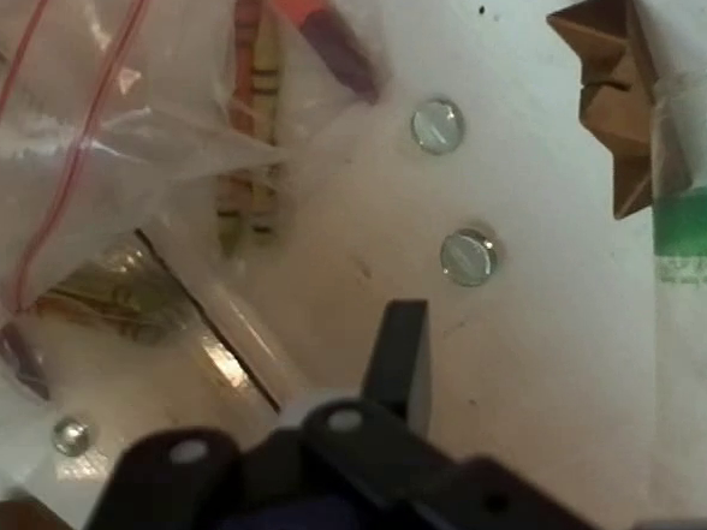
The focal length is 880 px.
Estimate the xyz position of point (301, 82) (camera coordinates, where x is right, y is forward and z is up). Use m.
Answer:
(-0.017, 0.306, 0.063)

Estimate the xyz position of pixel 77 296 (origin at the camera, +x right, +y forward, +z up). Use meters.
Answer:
(-0.111, 0.391, -0.012)

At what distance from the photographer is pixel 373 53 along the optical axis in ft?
0.956

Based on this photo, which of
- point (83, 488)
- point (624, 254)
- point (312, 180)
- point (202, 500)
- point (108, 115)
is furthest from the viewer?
point (83, 488)

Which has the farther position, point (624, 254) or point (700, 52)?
point (624, 254)

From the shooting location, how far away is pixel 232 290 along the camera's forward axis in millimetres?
357

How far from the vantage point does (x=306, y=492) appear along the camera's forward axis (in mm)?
116

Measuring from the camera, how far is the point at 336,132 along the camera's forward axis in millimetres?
309

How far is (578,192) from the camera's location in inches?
10.66

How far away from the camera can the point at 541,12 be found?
0.257 metres

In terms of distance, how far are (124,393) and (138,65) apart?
21.5cm

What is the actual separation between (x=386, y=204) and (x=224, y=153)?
86mm

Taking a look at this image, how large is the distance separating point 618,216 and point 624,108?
3.2 centimetres

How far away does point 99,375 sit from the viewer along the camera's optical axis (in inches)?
16.23

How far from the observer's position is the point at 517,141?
276 mm

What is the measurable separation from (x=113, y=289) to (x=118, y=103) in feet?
0.562

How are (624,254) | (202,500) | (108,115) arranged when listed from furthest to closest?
(624,254) → (108,115) → (202,500)

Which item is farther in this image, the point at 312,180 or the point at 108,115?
the point at 312,180

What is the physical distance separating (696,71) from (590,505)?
15.8 cm

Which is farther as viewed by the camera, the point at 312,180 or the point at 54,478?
the point at 54,478

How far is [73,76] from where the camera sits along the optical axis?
22.3cm

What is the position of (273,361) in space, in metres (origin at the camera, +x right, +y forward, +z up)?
(-0.030, 0.360, -0.037)

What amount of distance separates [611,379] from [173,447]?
0.206 metres
